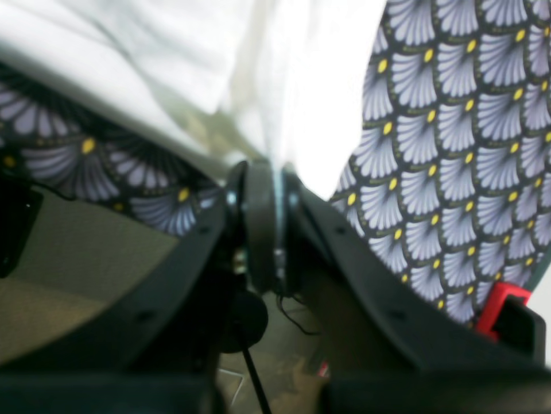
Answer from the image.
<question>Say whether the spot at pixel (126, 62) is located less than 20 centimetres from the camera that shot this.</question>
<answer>yes</answer>
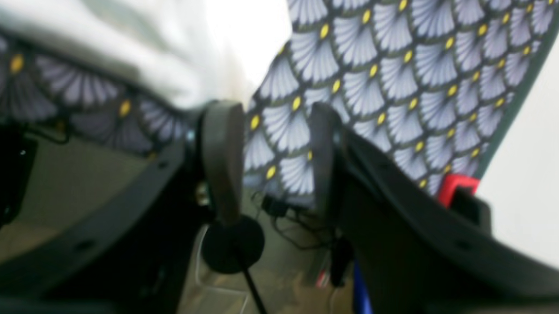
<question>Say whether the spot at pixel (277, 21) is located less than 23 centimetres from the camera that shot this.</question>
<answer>yes</answer>
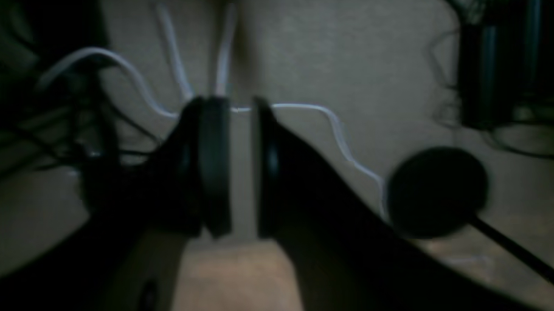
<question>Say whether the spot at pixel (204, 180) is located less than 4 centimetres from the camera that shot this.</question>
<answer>no</answer>
